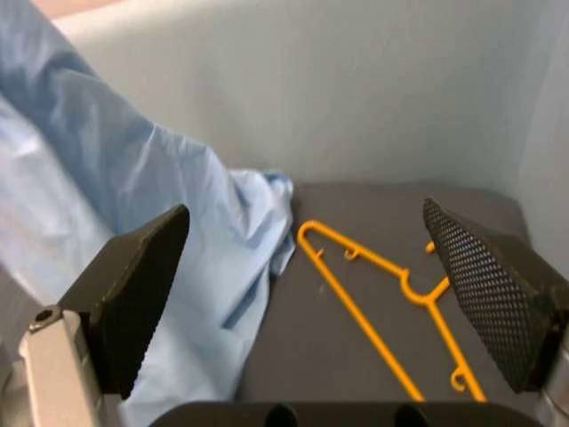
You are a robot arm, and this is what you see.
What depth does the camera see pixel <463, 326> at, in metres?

0.422m.

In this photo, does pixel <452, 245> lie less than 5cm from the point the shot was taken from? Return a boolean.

False

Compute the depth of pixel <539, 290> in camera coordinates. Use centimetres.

7.2cm.

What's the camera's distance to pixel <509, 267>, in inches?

3.1in.

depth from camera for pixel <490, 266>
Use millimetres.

85mm.

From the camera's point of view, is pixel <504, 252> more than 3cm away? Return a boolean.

True

